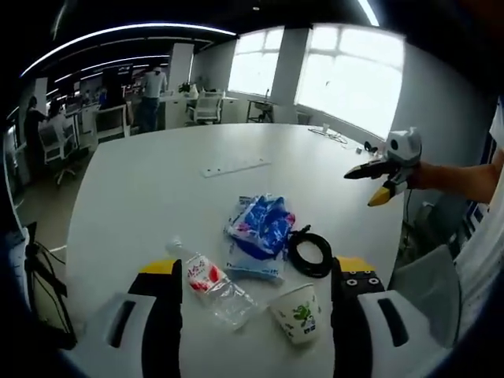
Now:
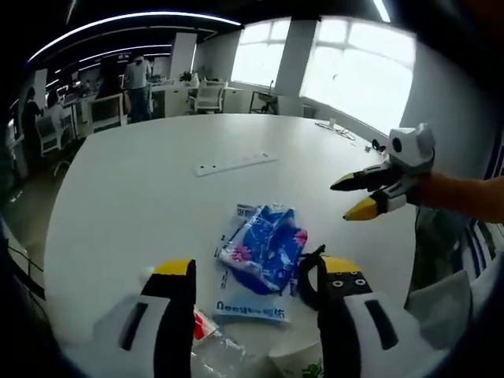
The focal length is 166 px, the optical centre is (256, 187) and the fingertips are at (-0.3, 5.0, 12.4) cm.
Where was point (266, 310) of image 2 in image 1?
[264, 270]
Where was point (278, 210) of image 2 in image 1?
[271, 199]
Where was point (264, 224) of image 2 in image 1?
[260, 208]
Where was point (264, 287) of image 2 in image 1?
[262, 252]
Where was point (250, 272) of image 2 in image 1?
[251, 242]
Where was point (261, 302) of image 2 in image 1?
[259, 264]
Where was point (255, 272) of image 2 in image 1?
[255, 240]
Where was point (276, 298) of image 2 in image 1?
[271, 262]
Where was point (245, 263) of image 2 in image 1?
[247, 233]
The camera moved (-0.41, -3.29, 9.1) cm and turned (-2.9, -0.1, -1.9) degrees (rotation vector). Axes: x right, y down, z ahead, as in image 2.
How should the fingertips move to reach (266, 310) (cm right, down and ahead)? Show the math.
In image 1: (264, 270)
Lens distortion: too large to triangulate
Depth by eye ≈ 17.4 cm
Right of the camera ≈ 1.3 cm
Down from the camera ≈ 16.2 cm
Offset = (right, down, depth) − fingertips = (1.3, 16.2, 17.4) − (-0.3, 5.0, 12.4) = (1.6, 11.2, 5.0) cm
Between the fingers? no
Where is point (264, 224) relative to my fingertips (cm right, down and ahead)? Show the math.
In image 1: (260, 208)
Lens distortion: small
With the camera's turn undone = (260, 208) rotated by (2.9, 0.1, 1.9) degrees = (260, 200)
Parallax in y = 200 − 224 = -24 px
Pixels from centre = 200 − 187 = 13 px
Depth = (focal length × move down − pixels from centre × move ahead) / parallax = (166 × (-3.29) − 13 × 9.1) / (-24) = (-546.14 − 118.3) / (-24) = -664.44 / (-24) = 27.7 cm
Right of the camera = (x − centre x) × depth / focal length = (264 − 256) × 27.7 / 166 = 1.3 cm
Down from the camera = (y − centre y) × depth / focal length = (224 − 187) × 27.7 / 166 = 6.2 cm
Offset = (right, down, depth) − fingertips = (1.3, 6.2, 27.7) − (-0.3, 5.0, 12.4) = (1.6, 1.2, 15.3) cm
Between the fingers? no
